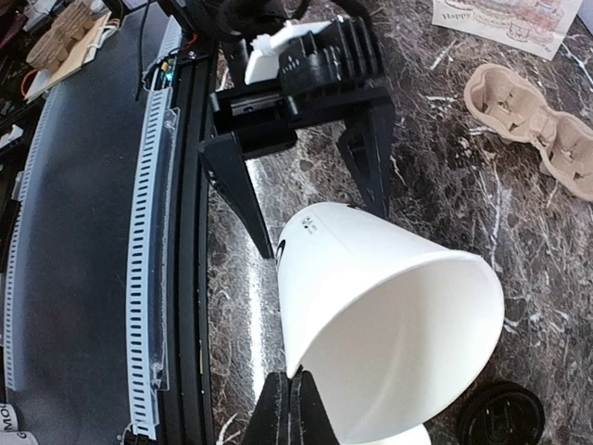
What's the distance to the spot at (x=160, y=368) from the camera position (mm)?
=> Approximately 348mm.
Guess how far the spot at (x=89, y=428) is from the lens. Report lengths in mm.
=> Approximately 346mm.
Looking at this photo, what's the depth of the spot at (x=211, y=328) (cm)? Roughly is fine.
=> Approximately 35cm.
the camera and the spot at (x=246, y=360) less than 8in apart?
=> No.
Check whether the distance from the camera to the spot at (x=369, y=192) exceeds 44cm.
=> No.
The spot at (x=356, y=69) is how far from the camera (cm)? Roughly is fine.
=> Approximately 12cm.
